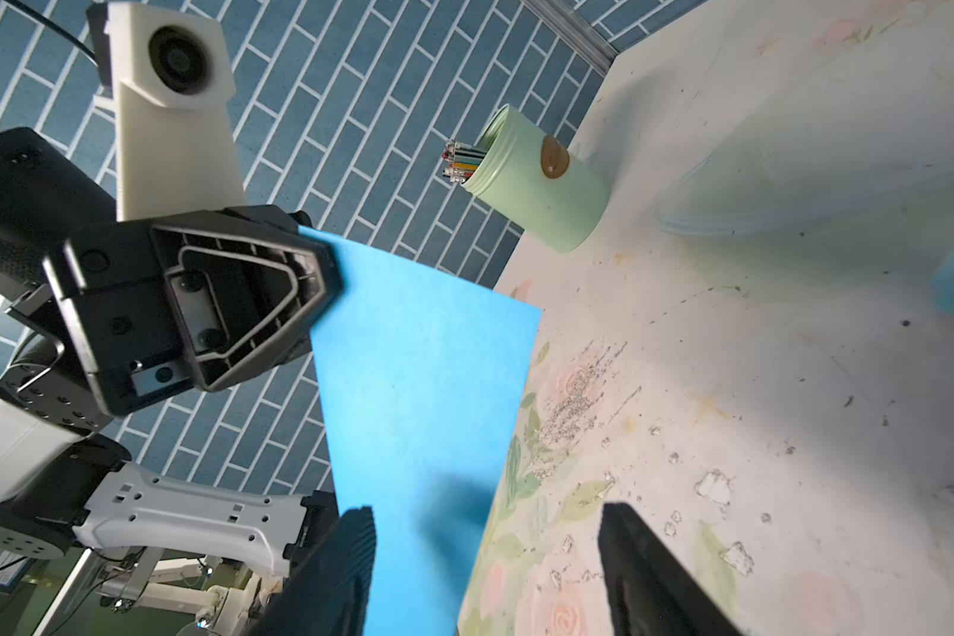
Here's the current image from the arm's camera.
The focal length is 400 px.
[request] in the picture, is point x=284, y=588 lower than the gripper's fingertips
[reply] Yes.
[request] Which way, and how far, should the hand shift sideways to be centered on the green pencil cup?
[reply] Right 6.0cm.
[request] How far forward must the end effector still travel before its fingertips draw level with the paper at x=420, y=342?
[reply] 4.1cm.
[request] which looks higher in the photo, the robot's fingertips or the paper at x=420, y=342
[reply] The paper at x=420, y=342.
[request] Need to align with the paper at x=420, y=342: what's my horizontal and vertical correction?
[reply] Left 1.8cm, up 2.0cm.
